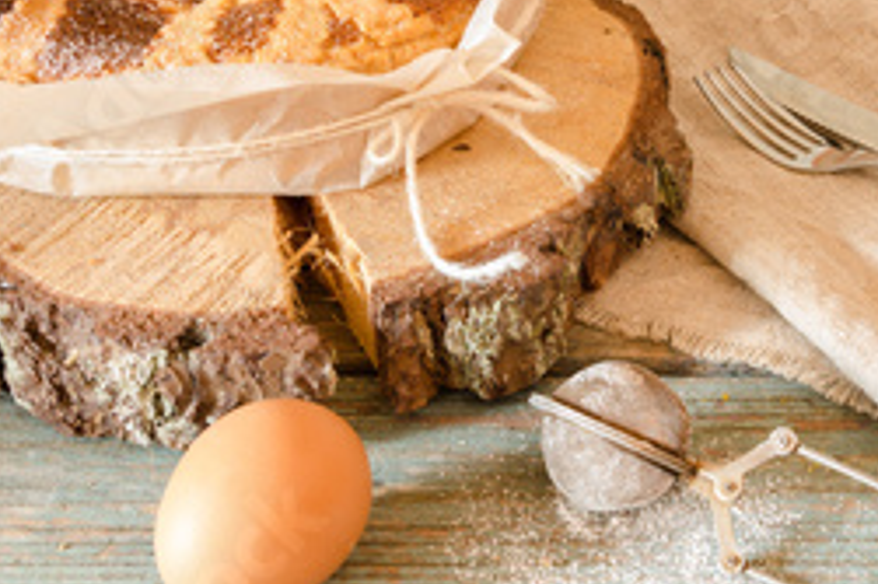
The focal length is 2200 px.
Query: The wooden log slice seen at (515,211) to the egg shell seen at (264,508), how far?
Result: Roughly 4.6 in.
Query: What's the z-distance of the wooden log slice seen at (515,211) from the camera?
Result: Roughly 24.1 in.
